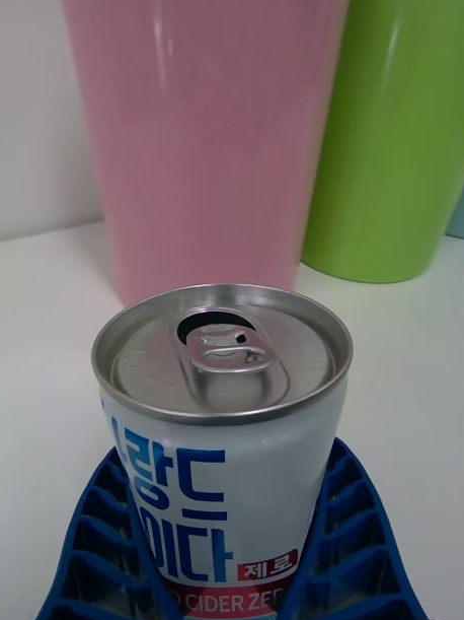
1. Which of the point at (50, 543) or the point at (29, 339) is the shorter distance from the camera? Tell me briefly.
The point at (50, 543), by the look of it.
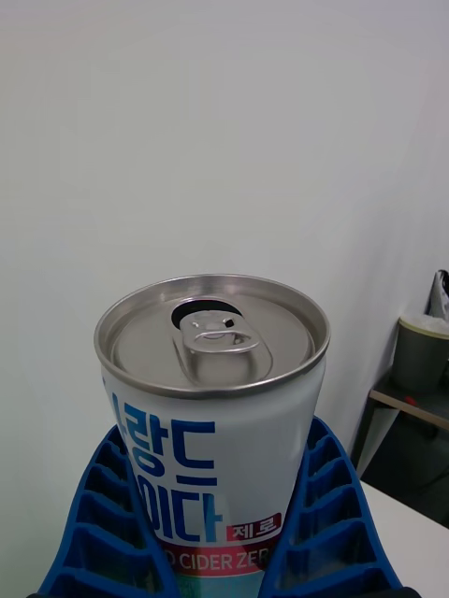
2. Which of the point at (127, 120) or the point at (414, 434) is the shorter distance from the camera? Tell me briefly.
The point at (127, 120), by the look of it.
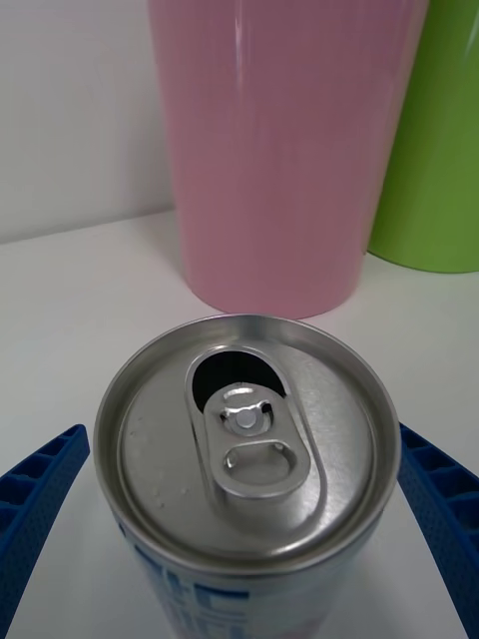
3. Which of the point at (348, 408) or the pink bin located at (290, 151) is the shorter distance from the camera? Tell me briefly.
The point at (348, 408), by the look of it.
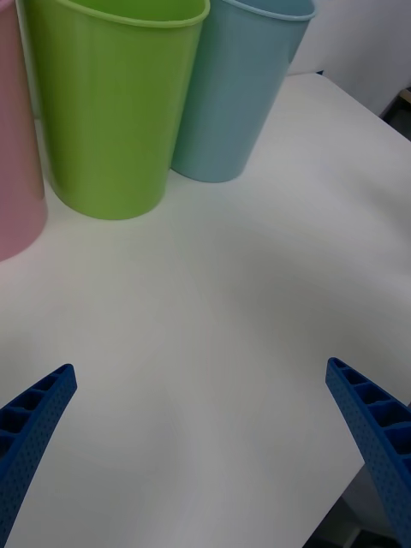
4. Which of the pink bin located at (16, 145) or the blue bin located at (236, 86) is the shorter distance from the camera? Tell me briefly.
The pink bin, by the look of it.
